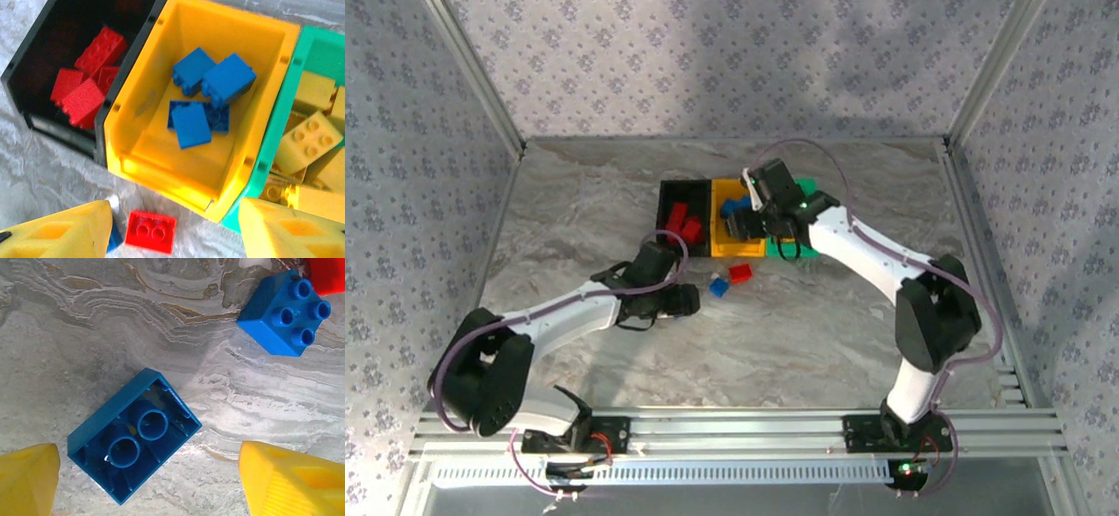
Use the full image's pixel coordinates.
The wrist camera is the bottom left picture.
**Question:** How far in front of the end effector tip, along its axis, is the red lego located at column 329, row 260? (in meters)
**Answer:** 0.074 m.

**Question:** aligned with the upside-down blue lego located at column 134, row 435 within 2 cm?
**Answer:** Yes.

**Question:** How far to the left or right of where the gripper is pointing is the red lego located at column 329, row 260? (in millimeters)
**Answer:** Right by 95 mm.

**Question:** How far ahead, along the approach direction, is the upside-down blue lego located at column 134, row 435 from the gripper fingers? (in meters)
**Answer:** 0.020 m.

